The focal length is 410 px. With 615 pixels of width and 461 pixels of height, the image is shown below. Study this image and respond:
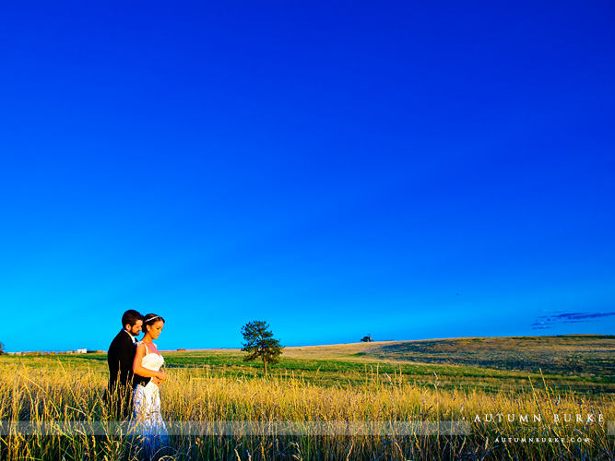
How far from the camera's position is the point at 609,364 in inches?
1665

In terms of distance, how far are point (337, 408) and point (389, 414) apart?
0.86 m

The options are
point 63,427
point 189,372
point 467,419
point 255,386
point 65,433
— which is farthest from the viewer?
point 189,372

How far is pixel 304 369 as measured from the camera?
41.4m

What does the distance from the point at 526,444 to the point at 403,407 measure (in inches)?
91.9

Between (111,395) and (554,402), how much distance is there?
647 cm

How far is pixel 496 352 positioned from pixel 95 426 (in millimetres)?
68784

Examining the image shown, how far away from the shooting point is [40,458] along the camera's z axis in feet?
15.1

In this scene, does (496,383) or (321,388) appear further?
(496,383)

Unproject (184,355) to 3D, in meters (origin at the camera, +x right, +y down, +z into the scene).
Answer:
(-20.01, 20.50, 67.49)

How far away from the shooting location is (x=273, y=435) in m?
5.34

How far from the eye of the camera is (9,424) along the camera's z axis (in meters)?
5.25

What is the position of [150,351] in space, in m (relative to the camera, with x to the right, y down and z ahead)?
(-2.34, 1.82, 6.16)

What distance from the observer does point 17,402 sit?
6.50m

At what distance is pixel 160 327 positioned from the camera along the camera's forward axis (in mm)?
6176

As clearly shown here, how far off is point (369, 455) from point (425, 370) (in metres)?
39.1

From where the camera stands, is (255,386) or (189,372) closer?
(255,386)

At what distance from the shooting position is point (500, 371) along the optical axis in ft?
134

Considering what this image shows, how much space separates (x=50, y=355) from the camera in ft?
146

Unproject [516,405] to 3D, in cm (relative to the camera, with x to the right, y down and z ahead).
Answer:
(397, 333, 783)

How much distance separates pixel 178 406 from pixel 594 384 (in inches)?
1307

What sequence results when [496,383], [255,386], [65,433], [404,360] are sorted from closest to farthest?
[65,433]
[255,386]
[496,383]
[404,360]

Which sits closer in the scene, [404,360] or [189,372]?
[189,372]
